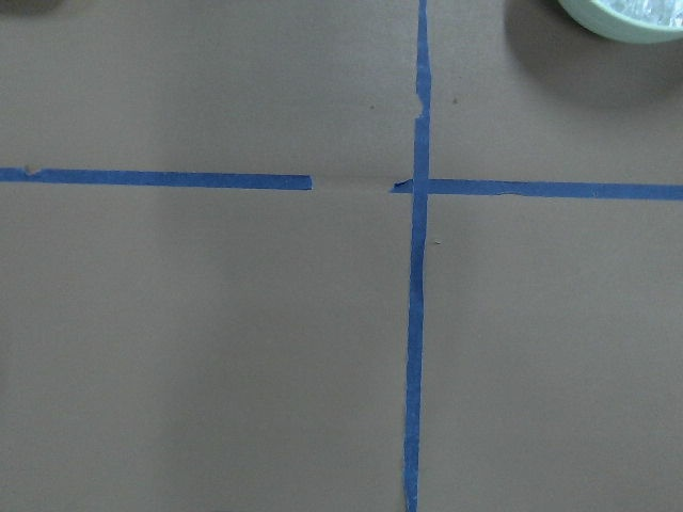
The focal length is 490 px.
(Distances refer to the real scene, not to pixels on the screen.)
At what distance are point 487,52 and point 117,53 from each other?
0.25 metres

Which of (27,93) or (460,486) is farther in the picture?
(27,93)

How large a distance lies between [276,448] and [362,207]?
167mm

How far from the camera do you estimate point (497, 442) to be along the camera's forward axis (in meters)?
0.32

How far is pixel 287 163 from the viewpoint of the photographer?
33.0 centimetres

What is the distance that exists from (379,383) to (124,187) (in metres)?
0.21

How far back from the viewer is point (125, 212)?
33.3 cm

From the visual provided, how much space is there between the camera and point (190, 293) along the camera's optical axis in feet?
1.08

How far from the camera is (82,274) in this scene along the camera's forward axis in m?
0.33

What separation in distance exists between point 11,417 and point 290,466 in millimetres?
191

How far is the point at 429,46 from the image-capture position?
1.084 feet

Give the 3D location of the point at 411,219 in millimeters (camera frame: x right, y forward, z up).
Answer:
(45, 325, 23)

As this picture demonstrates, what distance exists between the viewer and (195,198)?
0.33 metres

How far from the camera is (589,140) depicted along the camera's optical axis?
32.3 centimetres

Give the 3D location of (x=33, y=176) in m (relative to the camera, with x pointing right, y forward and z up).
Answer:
(-0.211, 0.336, 0.053)

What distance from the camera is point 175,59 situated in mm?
337

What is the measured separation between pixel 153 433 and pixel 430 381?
185 millimetres

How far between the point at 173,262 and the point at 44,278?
8.9 centimetres

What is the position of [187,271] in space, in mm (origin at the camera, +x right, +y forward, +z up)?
(-104, 329, -11)
